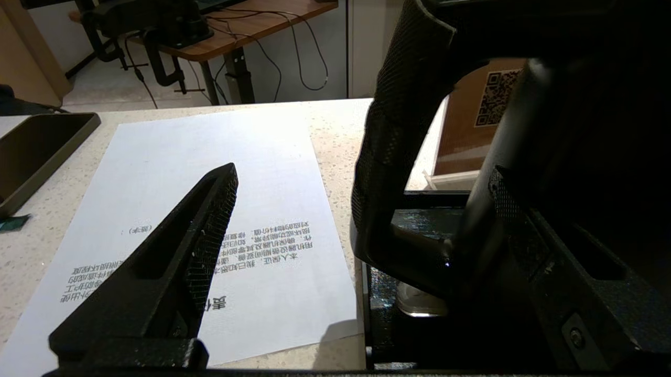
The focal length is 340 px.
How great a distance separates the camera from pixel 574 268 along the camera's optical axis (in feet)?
0.258

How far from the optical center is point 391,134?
0.379 feet

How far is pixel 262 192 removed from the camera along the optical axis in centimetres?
30.1

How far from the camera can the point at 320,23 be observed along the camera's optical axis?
4.885 feet

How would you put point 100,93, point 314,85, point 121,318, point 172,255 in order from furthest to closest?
point 100,93 → point 314,85 → point 172,255 → point 121,318

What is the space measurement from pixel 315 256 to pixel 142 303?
0.602 feet

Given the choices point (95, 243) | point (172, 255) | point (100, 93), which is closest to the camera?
point (172, 255)

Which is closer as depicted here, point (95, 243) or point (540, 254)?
point (540, 254)

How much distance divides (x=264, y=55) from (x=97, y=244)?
1.453m

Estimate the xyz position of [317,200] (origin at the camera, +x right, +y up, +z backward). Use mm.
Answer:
(-16, -7, -295)

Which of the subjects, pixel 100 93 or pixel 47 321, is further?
pixel 100 93

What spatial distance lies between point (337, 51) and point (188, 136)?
1371 mm

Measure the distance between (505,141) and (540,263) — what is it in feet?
0.163

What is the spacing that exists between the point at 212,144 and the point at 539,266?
332mm

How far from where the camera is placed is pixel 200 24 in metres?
0.773

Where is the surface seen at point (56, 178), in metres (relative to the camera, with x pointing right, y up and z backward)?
(-0.259, 0.012, -0.313)

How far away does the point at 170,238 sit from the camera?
3.48 inches

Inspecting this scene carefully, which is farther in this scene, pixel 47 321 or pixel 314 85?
pixel 314 85

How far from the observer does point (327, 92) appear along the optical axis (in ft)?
5.649

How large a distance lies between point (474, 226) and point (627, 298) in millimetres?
84

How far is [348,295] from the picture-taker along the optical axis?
225mm

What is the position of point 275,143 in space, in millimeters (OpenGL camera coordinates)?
(-64, 51, -362)

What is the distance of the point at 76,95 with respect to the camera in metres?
1.988
